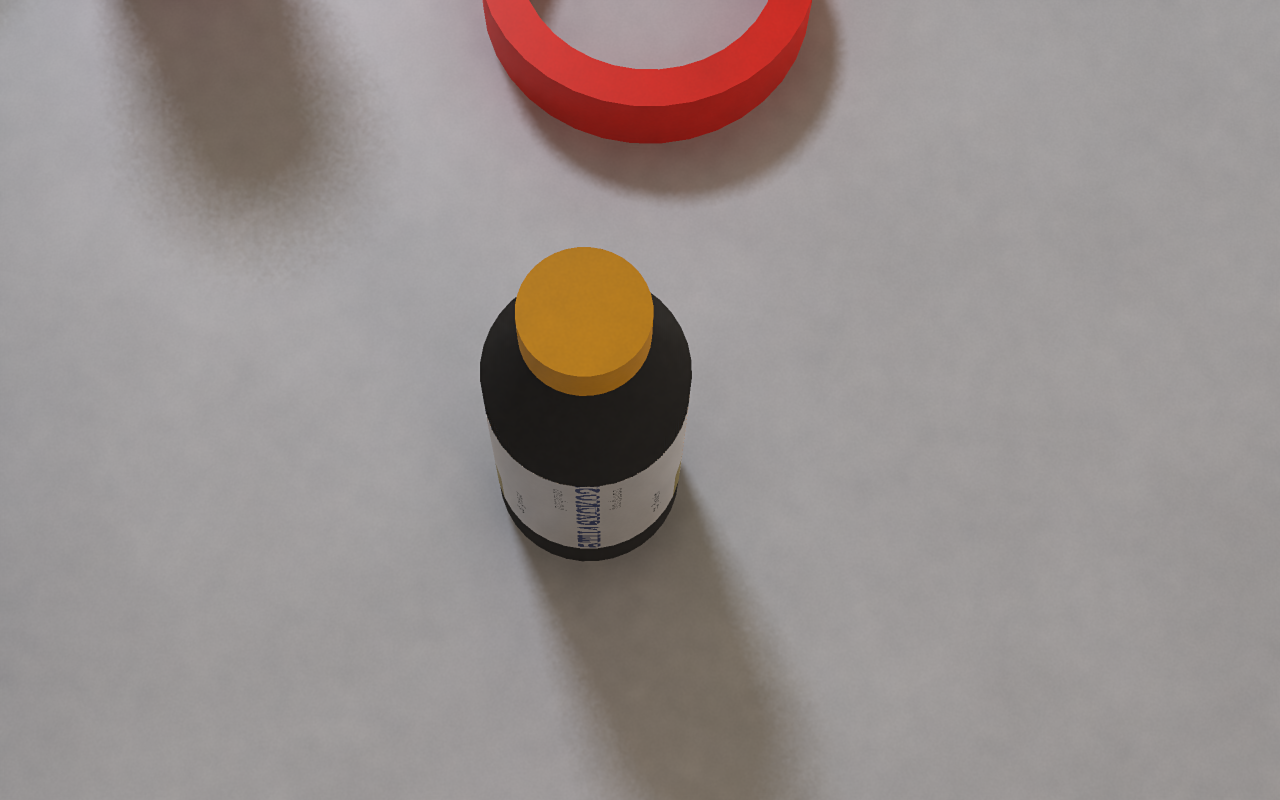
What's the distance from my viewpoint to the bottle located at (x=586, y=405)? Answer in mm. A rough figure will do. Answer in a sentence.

That's 425 mm.

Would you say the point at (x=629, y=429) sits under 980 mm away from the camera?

Yes

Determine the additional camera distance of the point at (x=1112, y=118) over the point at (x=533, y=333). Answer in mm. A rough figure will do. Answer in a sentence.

The point at (x=1112, y=118) sits 160 mm further back.

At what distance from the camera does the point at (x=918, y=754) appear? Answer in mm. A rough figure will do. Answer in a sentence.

The camera is 509 mm from the point at (x=918, y=754).

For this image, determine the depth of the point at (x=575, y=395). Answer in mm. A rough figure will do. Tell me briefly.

Depth: 422 mm.

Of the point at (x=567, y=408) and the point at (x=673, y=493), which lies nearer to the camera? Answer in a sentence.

The point at (x=567, y=408) is nearer the lens.

